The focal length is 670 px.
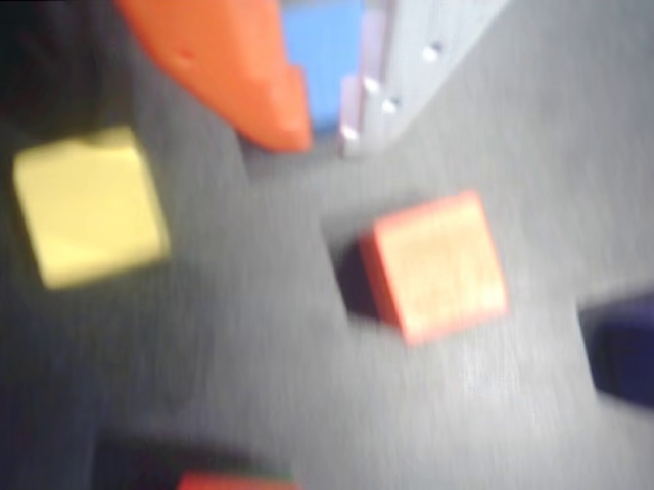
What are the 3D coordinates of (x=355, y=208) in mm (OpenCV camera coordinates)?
(2, -10, 206)

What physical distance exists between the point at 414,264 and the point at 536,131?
0.072 meters

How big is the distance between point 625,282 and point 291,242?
0.359ft

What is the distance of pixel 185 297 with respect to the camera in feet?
0.646

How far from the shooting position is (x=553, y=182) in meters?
0.215

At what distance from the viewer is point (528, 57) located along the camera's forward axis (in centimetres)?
21.9

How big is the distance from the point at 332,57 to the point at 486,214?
70 millimetres

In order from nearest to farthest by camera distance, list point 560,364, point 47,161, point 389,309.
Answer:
1. point 47,161
2. point 389,309
3. point 560,364

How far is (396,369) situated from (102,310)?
0.294 ft

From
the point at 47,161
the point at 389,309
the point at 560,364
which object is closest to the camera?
the point at 47,161

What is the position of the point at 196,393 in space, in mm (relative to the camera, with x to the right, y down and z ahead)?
(-45, 45, 195)

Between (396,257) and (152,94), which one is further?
(152,94)

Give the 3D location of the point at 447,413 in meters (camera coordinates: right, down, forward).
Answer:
(0.030, 0.053, 0.206)

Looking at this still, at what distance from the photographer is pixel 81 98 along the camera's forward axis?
19.7 cm

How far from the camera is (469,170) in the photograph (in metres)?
0.212

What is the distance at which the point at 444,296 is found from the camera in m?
0.179

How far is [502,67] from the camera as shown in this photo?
0.218 meters

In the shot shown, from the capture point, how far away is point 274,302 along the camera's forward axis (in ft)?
0.656

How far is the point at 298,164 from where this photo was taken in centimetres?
20.5

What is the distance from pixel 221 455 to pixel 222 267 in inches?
2.20

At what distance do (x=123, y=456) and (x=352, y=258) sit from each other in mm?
90

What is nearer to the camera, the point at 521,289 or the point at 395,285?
the point at 395,285
